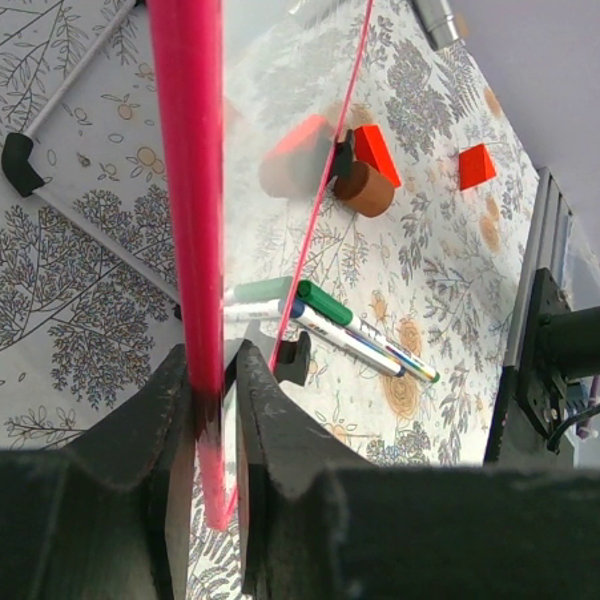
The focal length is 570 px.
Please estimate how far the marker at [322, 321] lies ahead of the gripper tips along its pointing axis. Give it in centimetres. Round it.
11 centimetres more.
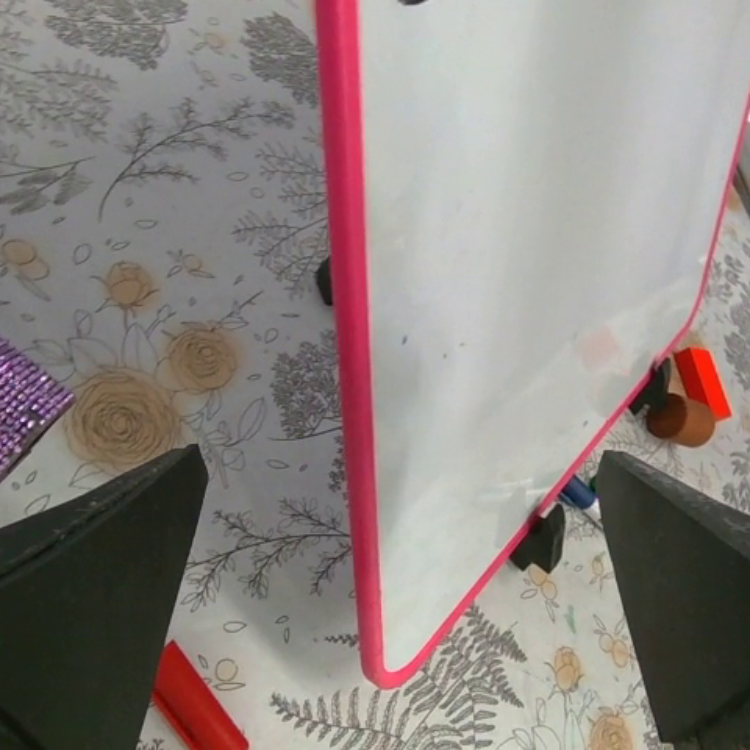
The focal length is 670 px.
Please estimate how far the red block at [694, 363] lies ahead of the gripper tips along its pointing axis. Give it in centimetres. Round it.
22 centimetres more.
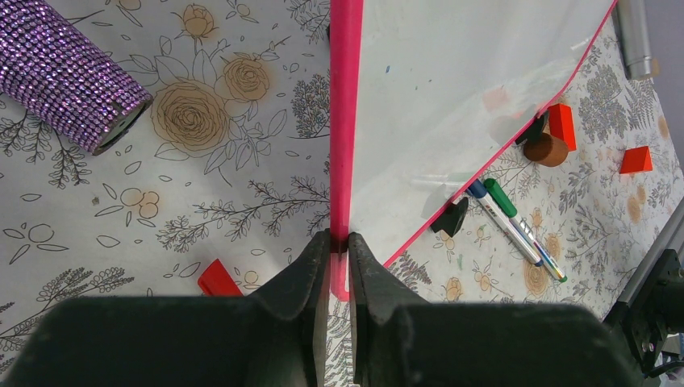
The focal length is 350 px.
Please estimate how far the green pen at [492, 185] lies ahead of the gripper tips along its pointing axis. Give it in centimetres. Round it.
12 centimetres more.
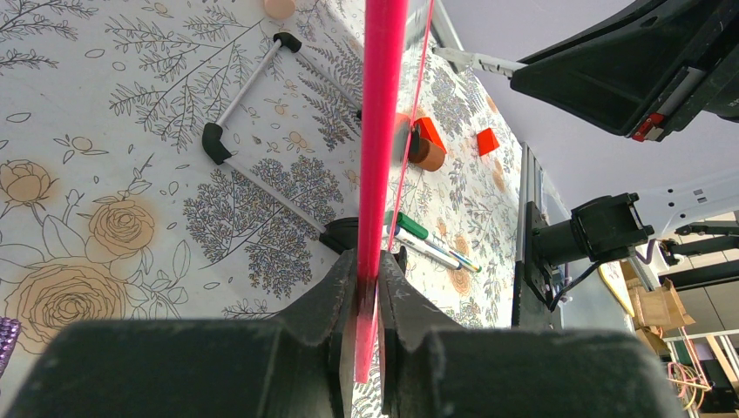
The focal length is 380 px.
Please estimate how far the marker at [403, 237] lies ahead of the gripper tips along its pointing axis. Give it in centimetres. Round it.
12 centimetres more.
